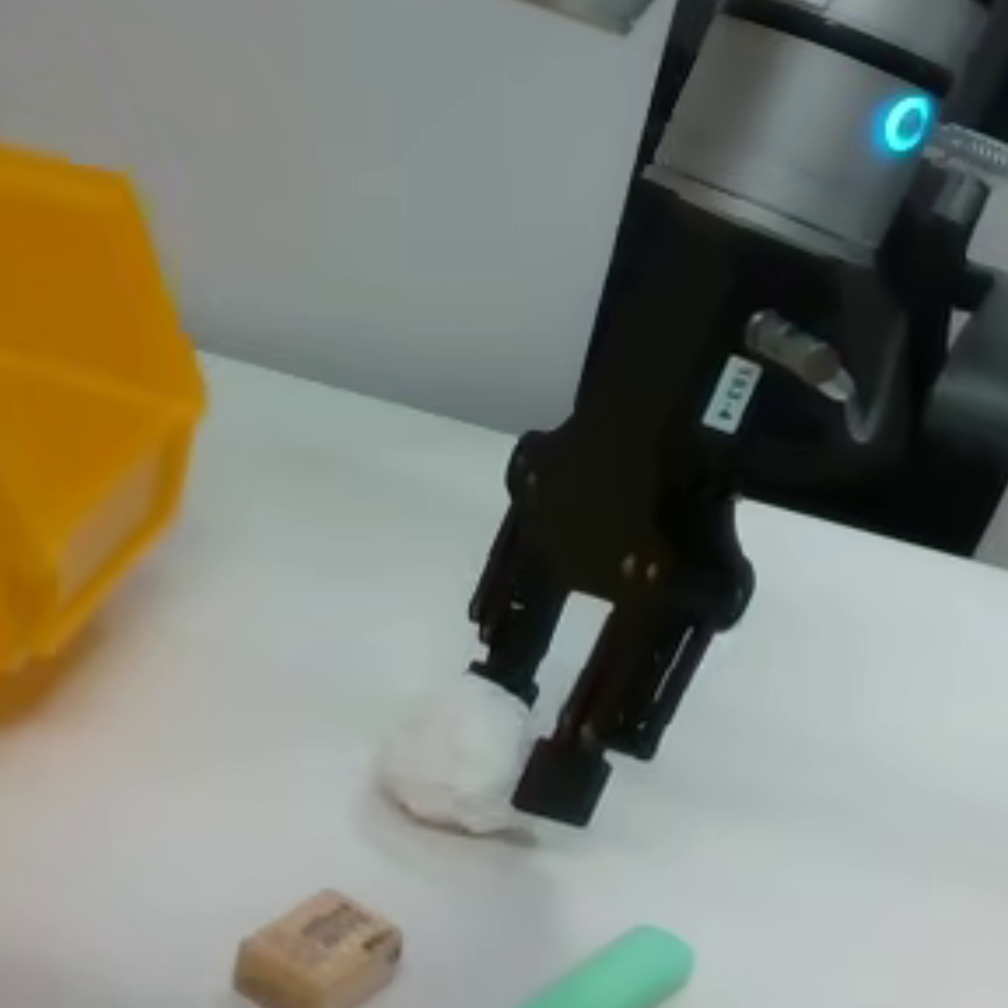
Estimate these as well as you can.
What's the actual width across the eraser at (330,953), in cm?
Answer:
2.3 cm
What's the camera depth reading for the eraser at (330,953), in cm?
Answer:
44.3 cm
